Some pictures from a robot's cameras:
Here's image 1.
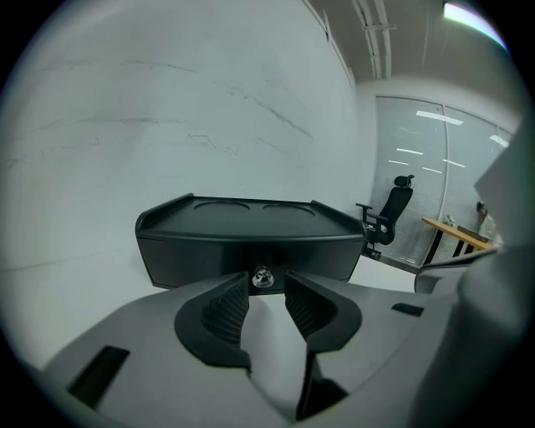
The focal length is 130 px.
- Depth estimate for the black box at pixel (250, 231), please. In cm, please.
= 11.1
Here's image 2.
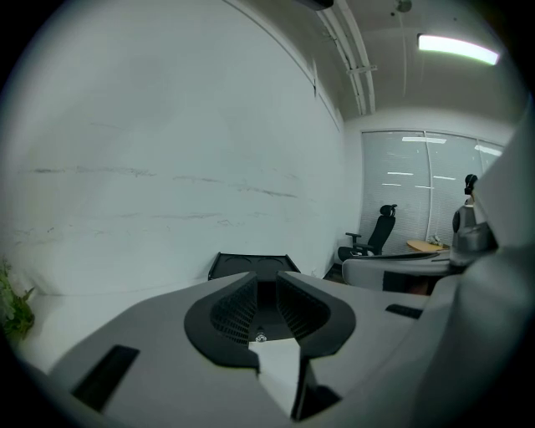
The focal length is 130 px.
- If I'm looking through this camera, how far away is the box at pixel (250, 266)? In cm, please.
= 34.6
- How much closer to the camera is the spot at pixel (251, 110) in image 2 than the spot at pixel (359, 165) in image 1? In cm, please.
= 120.0
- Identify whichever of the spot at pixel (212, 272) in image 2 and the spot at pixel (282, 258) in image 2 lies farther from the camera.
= spot at pixel (282, 258) in image 2
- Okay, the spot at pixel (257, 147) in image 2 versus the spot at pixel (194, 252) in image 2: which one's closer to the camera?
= spot at pixel (194, 252) in image 2
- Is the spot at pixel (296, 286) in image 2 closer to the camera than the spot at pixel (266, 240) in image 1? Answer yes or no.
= yes
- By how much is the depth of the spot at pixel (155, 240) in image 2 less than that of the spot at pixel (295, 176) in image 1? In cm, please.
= 19.3
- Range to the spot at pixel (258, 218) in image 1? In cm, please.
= 13.5
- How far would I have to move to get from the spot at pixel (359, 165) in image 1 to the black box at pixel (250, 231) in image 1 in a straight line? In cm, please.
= 219.8
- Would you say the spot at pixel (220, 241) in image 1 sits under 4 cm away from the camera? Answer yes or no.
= no
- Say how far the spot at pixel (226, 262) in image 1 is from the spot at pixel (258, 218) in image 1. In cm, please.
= 5.6
